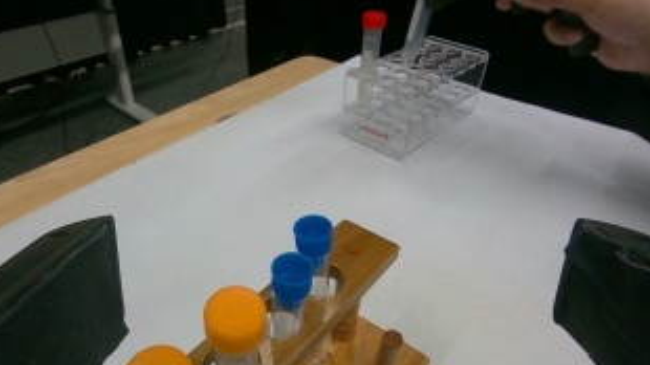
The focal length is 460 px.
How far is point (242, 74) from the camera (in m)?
2.192
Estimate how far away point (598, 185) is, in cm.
43.0
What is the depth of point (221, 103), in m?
0.600
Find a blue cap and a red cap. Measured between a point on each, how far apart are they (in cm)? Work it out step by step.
Blue cap: pixel (290, 265), depth ≈ 17.4 cm
Red cap: pixel (374, 15), depth ≈ 42.1 cm
Offset in the image plane ≈ 21.9 cm
Depth offset = 42.1 - 17.4 = 24.7 cm
Total distance = sqrt(offset in the image plane^2 + depth offset^2) = sqrt(21.9^2 + 24.7^2) = 33.0 cm
